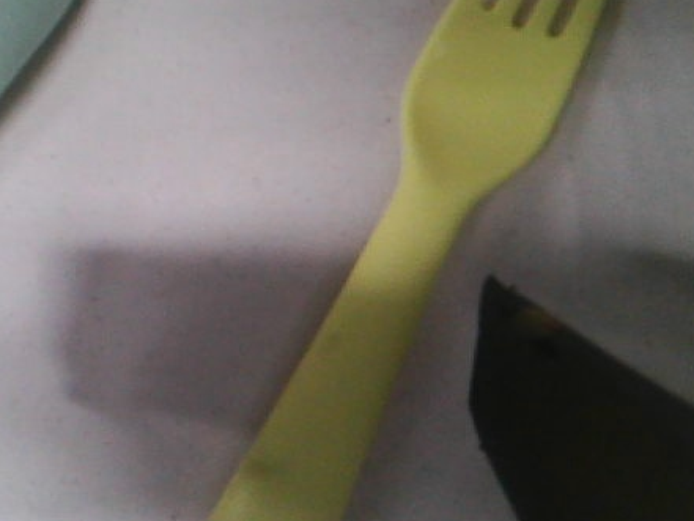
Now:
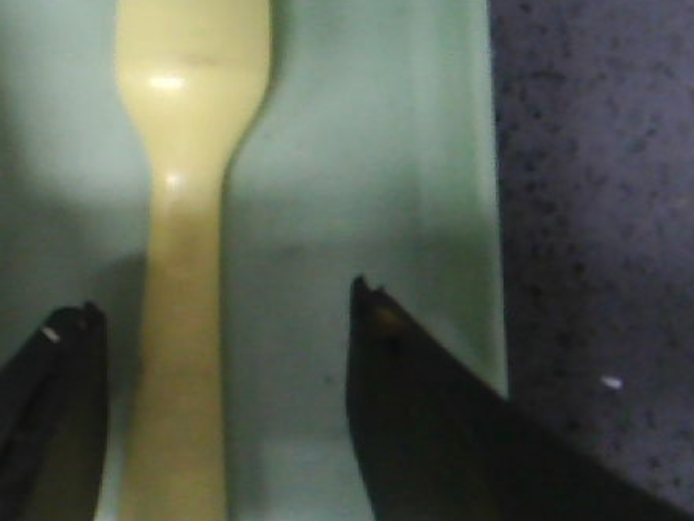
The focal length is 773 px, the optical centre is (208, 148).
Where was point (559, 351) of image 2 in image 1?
out of view
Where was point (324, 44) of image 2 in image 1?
out of view
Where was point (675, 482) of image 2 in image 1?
out of view
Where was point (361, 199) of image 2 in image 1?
out of view
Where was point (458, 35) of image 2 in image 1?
out of view
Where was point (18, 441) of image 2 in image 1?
on the gripper
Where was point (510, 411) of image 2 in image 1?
on the gripper
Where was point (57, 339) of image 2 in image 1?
on the gripper
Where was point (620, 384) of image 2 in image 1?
out of view
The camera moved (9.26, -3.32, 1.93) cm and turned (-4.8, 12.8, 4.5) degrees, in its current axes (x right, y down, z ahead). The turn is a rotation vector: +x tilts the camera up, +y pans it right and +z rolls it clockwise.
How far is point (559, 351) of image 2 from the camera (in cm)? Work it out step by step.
In image 1: out of view, so can't triangulate
Depth ≈ 13.8 cm
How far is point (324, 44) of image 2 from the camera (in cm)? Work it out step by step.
In image 1: out of view, so can't triangulate
Depth ≈ 13.5 cm
